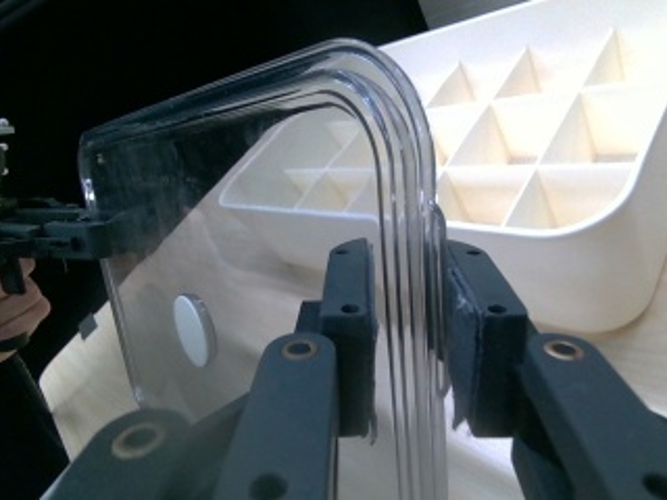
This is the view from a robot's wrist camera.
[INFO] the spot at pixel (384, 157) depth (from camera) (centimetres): 10.1
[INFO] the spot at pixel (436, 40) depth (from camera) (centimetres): 35.0
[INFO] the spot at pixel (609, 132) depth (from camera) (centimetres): 24.8
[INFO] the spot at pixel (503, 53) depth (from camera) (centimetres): 32.0
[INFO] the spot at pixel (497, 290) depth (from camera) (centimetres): 8.1
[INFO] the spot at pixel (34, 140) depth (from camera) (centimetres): 111.2
